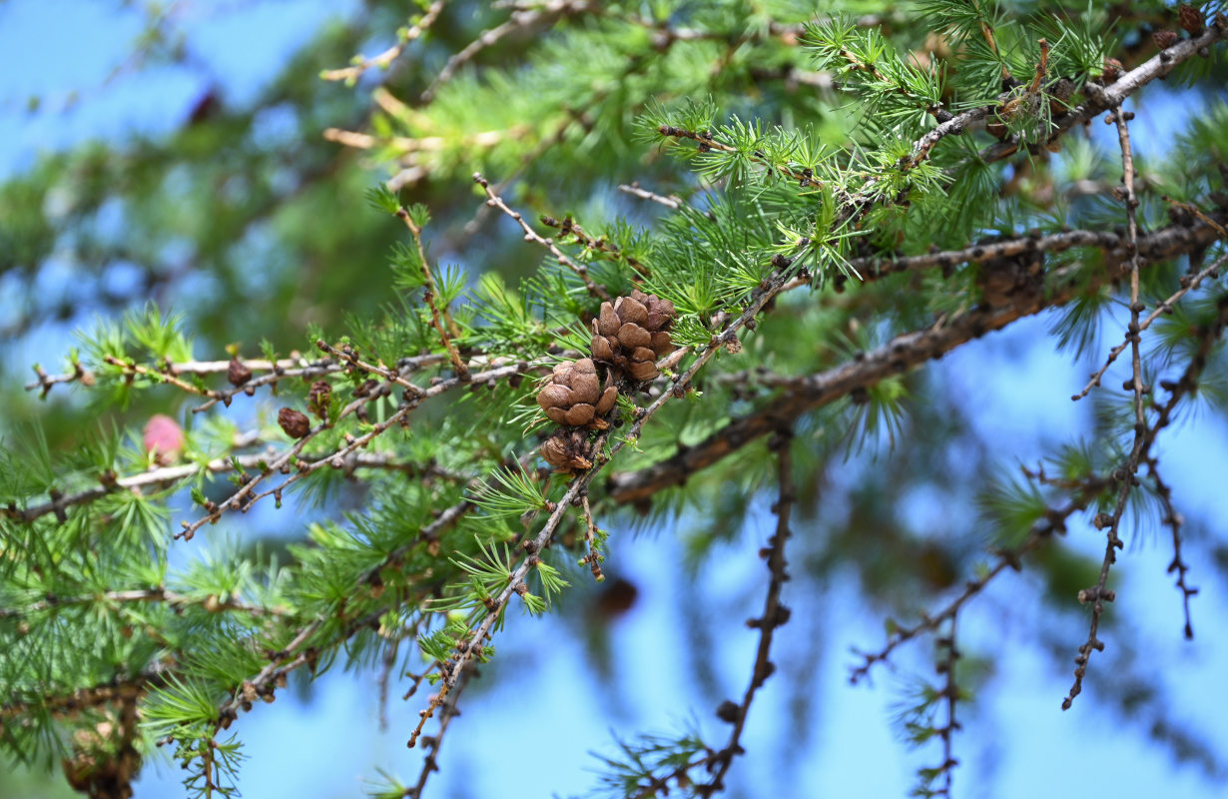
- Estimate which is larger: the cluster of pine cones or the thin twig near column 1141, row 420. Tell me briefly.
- The bigger one is the thin twig.
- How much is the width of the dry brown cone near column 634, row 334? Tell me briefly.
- About 2.1 cm, judging by the image.
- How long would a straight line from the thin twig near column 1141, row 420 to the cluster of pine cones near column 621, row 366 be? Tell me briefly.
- Close to 13.5 cm.
